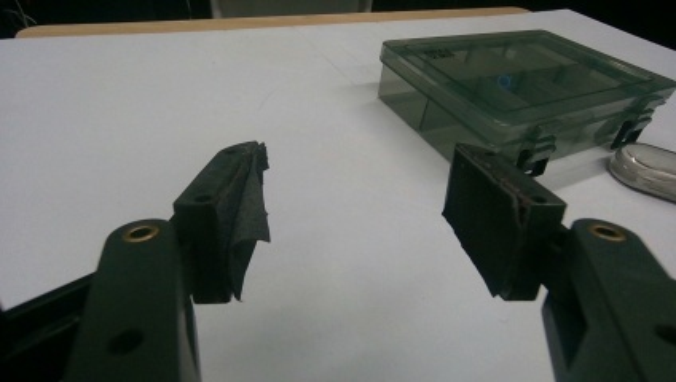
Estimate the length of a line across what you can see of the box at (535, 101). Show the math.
Real size: about 20.9 cm
Opposite edges: (382, 72), (648, 123)
Apparent size = sqrt((648 - 382)^2 + (123 - 72)^2) = 271 px
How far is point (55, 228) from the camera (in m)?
0.167
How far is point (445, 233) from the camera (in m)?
0.194
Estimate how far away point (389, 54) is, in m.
0.269
